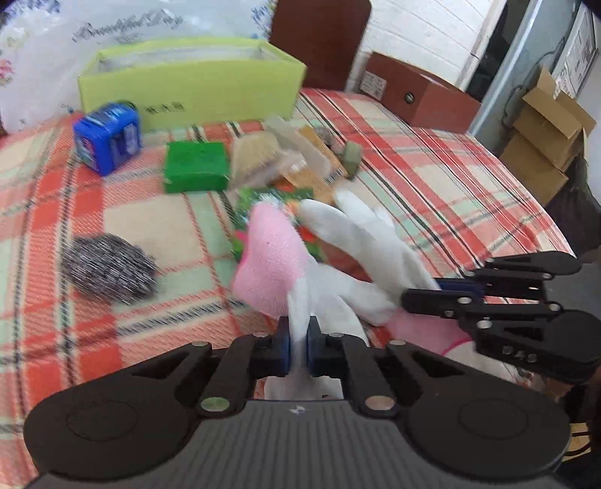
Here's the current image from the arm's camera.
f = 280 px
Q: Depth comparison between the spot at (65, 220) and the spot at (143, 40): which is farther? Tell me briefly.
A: The spot at (143, 40) is farther.
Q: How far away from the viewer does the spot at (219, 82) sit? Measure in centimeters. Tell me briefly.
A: Roughly 27.6 centimetres.
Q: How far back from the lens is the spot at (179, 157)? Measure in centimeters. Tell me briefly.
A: It's 23.9 centimetres away.
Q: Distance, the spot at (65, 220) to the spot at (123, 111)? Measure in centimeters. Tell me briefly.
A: roughly 11.9 centimetres
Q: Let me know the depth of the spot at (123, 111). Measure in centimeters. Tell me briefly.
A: 21.2 centimetres or so.
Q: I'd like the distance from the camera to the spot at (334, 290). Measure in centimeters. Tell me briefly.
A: Roughly 17.6 centimetres.
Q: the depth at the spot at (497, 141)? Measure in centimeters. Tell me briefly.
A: I'd estimate 109.9 centimetres.
